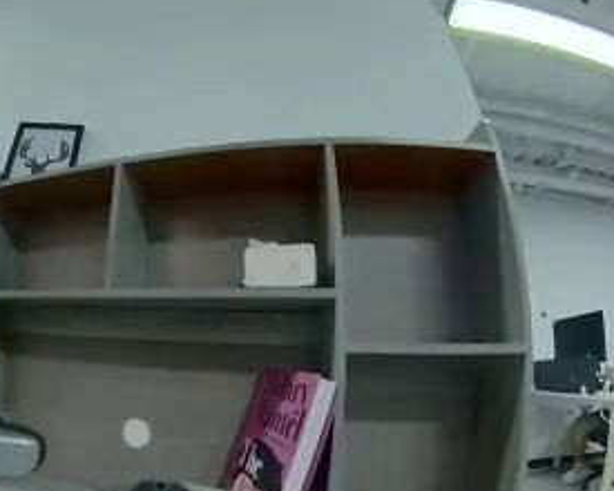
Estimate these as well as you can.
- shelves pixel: <425, 318>
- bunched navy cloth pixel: bunched navy cloth not visible
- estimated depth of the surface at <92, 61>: 730 mm
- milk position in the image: can't see any milk
